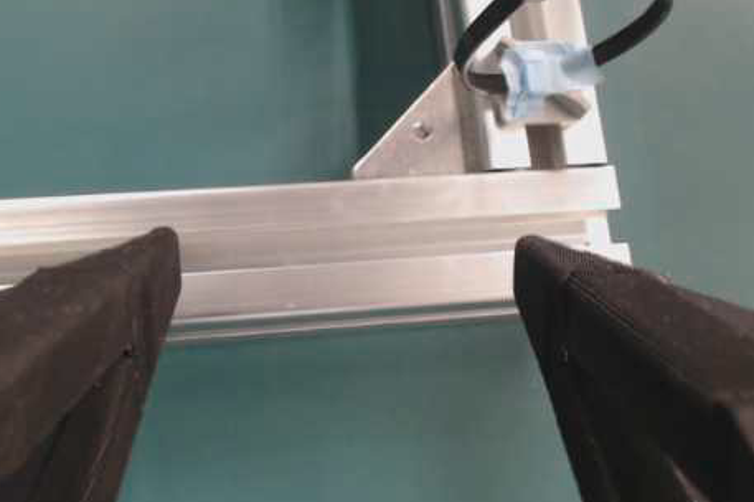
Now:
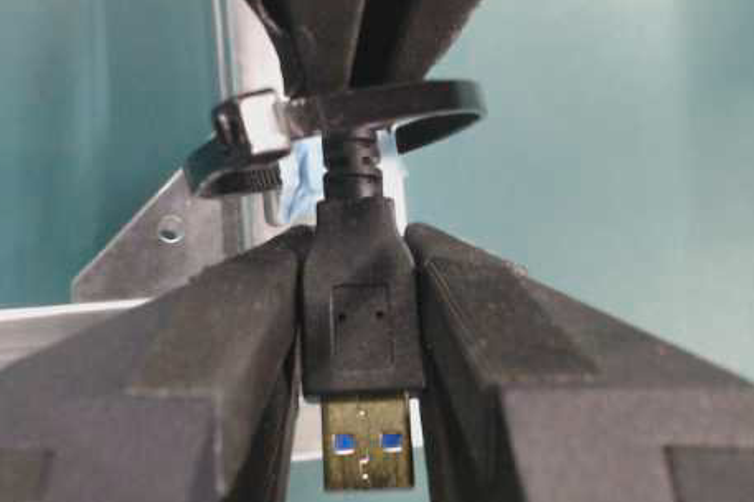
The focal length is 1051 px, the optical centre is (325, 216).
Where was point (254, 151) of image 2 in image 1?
out of view
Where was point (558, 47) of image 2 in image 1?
[701, 18]
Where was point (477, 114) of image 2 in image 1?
[666, 1]
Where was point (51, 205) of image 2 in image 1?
[317, 135]
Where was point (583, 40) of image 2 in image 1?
[721, 13]
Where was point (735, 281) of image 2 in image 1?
out of view
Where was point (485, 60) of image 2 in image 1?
hidden
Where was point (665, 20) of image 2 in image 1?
out of view
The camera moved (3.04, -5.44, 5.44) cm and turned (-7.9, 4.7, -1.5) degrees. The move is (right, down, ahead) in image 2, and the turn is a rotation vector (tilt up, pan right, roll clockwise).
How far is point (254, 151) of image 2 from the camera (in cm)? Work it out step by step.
In image 1: out of view, so can't triangulate
Depth ≈ 11.4 cm
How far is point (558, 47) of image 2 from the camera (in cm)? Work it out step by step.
In image 1: (701, 18)
Lens distortion: small
Corrected for the turn = (701, 18) rotated by (7.9, -4.7, 1.5) degrees = (625, -121)
Disparity in y = -121 − 47 = -168 px
Pixels from centre = -121 − 216 = -337 px
Depth = (focal length × move down − pixels from centre × move ahead) / disparity = (1051 × (-5.44) − (-337) × 5.44) / (-168) = (-5717.44 − (-1833.28)) / (-168) = -3884.16 / (-168) = 23.1 cm
